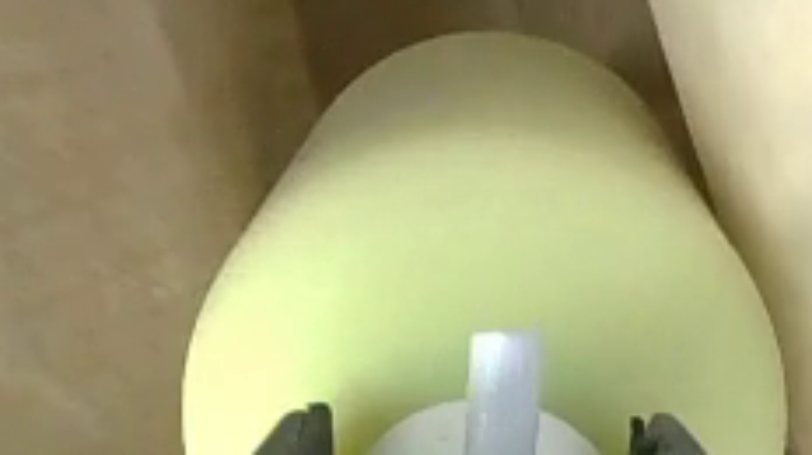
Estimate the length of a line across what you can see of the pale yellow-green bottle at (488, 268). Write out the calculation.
Actual size ~ 6.0 cm
Opposite edges: (226, 266), (744, 270)
Size in the image = sqrt((744 - 226)**2 + (270 - 266)**2) = 518 px
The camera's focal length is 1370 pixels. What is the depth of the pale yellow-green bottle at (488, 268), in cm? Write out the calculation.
Depth = focal length * actual size / size in the image = 1370 * 6.0 / 518 = 15.9 cm
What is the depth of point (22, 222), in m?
0.207
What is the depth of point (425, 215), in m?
0.148
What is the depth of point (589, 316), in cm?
14.7
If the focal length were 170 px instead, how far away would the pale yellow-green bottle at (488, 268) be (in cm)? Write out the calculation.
Depth = focal length * actual size / size in the image = 170 * 6.0 / 518 = 2.0 cm
